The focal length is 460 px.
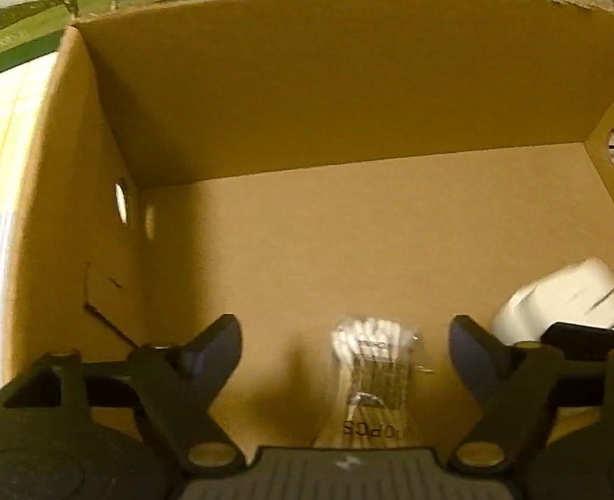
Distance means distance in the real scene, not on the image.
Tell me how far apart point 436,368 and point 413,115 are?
143 millimetres

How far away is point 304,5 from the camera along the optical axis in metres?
0.17

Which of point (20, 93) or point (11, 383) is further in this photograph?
point (20, 93)

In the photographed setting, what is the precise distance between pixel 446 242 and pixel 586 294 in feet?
0.36

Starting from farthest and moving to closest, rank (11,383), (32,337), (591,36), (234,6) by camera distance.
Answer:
(591,36)
(234,6)
(32,337)
(11,383)

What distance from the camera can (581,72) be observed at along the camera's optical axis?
0.23 metres

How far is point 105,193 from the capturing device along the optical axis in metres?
0.20

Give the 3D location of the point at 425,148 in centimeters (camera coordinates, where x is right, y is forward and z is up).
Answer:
(7.7, 28.5, 6.5)

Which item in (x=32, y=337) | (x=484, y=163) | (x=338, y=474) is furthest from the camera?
(x=484, y=163)

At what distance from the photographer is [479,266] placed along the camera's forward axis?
0.852ft

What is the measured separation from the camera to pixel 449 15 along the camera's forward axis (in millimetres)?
189

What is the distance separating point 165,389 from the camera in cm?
8.4

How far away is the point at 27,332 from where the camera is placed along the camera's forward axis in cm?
10.9

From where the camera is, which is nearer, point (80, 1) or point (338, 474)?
point (338, 474)

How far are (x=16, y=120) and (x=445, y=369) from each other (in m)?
0.35

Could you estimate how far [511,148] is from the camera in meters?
0.30

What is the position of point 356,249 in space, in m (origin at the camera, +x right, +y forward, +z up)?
(0.028, 0.262, 0.000)

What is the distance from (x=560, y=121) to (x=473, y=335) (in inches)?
9.18

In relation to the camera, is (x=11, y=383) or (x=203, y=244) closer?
(x=11, y=383)

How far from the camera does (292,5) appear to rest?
0.17 metres

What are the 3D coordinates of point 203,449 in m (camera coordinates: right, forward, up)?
(-0.016, 0.065, -0.031)

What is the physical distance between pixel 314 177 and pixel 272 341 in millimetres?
104

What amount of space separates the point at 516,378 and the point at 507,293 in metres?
0.18
